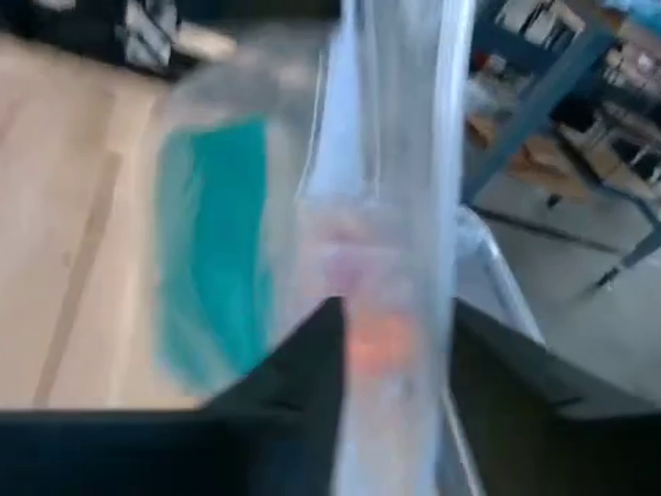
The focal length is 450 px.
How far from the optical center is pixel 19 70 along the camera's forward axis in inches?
19.41

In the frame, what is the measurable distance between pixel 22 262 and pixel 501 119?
71.29 inches

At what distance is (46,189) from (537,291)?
1.912 m

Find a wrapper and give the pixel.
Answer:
(391, 164)

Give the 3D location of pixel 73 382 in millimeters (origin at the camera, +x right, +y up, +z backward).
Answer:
(-181, -95, -320)

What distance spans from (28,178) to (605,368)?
201.6 centimetres

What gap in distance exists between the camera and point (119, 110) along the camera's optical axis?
52.1 cm

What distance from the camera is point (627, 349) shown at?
190.9cm

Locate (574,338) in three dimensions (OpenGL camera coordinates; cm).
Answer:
(101.7, -37.4, -180.9)

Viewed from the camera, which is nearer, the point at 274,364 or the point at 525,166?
the point at 274,364

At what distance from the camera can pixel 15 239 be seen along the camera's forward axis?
0.370 m

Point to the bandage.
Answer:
(216, 255)

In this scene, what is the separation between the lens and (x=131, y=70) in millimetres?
577

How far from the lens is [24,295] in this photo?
34.5 cm

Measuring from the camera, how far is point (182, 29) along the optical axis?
0.682 meters

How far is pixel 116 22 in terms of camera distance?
0.566 m

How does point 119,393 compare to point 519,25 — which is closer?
point 119,393

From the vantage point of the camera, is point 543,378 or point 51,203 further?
point 51,203

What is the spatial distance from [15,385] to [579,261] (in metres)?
2.431
